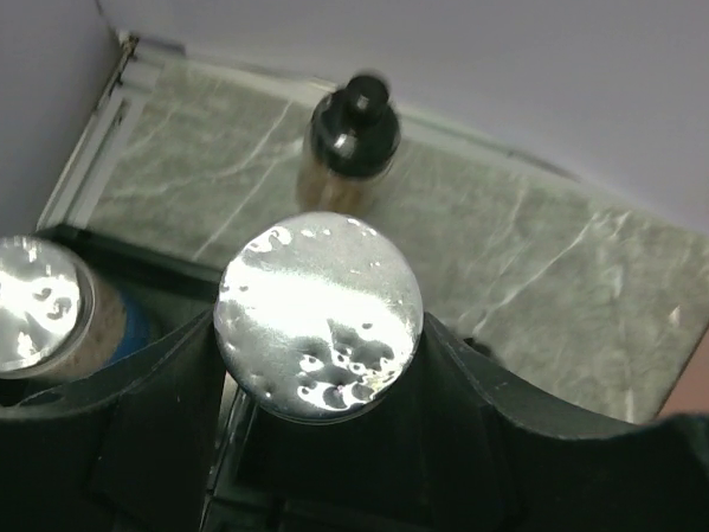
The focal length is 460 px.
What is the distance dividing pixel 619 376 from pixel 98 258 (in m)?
0.41

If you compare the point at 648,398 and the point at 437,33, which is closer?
the point at 437,33

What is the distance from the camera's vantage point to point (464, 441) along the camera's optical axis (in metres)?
0.08

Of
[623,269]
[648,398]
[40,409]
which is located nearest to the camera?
[40,409]

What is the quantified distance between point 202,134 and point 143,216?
0.09 metres

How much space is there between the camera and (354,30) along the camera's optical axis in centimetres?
36.6

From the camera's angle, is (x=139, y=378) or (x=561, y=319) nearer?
(x=139, y=378)

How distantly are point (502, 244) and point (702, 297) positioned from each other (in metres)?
0.20

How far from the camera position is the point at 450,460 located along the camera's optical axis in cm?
9.1

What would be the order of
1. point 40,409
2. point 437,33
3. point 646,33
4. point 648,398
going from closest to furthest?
point 40,409 → point 646,33 → point 437,33 → point 648,398

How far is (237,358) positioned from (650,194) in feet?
1.50

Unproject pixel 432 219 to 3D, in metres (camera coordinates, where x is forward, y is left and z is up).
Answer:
(0.405, -0.068, 0.040)

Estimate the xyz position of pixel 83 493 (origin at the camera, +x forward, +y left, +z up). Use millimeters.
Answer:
(61, 36, -31)

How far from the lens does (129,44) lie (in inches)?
16.49

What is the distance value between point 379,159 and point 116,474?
253 mm

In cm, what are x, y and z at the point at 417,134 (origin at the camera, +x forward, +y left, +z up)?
(42.8, -5.8, 12.1)

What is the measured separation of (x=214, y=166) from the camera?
38.3 cm

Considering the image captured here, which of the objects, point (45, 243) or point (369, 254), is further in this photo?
point (45, 243)

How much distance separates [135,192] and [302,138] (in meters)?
0.15

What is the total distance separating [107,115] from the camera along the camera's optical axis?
399mm

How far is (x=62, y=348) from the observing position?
0.19 metres

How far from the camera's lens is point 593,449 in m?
0.04

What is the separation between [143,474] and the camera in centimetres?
7.7
